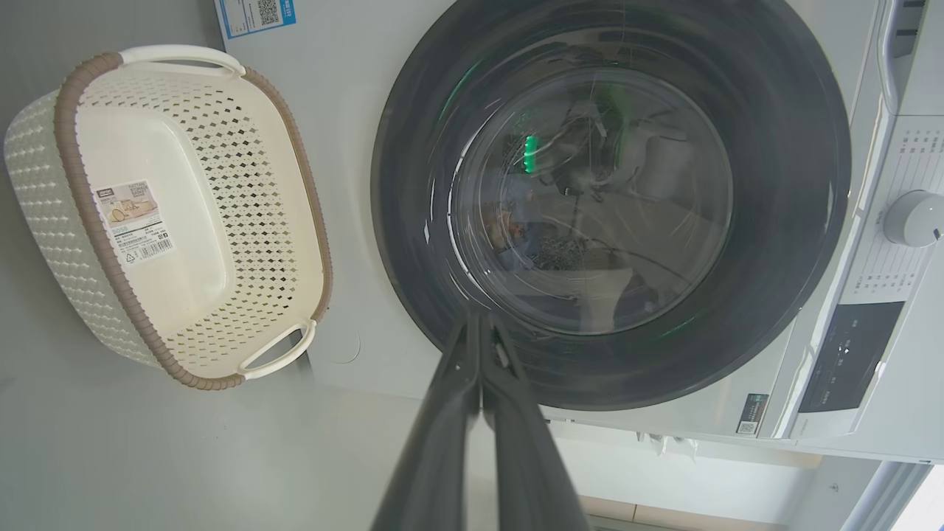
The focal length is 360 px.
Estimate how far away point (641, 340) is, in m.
0.425
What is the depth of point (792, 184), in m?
0.319
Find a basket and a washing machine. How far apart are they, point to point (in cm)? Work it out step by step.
Basket: pixel (155, 153), depth ~ 37.1 cm
Washing machine: pixel (621, 170), depth ~ 39.3 cm
Difference across the image ~ 50.4 cm
Depth difference = 39.3 - 37.1 = 2.2 cm
Total distance = sqrt(difference across the image**2 + depth difference**2) = sqrt(50.4**2 + 2.2**2) = 50.4 cm
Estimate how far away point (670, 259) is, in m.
0.401
